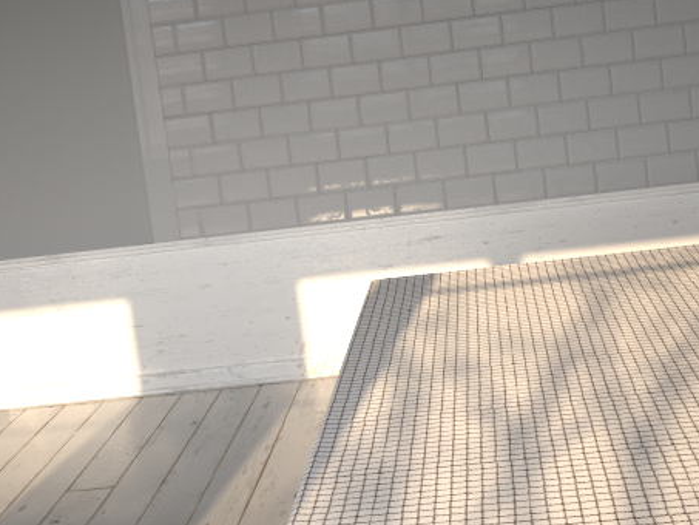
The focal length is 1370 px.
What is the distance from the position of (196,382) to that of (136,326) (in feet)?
1.06

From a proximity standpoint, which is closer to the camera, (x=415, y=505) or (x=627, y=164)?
(x=415, y=505)

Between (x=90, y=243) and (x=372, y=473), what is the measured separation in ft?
12.2

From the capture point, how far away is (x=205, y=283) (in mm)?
5384

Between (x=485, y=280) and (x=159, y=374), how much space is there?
2.73 meters

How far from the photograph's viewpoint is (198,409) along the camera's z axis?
5156mm

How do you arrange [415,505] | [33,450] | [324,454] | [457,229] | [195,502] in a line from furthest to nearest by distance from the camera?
[457,229]
[33,450]
[195,502]
[324,454]
[415,505]

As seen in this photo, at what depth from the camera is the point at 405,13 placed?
5.09 meters

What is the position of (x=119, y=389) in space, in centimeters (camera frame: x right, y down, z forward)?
(-91, 50, 548)

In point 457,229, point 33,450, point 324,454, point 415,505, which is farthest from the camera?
point 457,229

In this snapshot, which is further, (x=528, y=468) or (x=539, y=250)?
(x=539, y=250)

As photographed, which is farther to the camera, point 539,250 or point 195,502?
point 539,250

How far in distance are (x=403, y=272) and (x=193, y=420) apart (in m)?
0.98

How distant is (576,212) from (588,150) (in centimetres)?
24

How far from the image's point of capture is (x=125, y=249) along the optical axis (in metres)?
5.36

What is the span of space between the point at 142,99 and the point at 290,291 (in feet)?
3.08

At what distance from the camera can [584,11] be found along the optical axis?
5027mm

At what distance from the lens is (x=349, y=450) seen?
6.43 feet

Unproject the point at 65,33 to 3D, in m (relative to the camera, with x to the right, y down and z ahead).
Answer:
(-1.10, -0.89, 5.25)

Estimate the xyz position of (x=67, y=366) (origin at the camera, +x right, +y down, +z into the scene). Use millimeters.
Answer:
(-1122, 409, 5501)

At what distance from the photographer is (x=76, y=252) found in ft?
17.6

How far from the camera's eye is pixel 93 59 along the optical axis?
5255 mm

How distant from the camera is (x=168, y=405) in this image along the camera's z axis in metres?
5.28
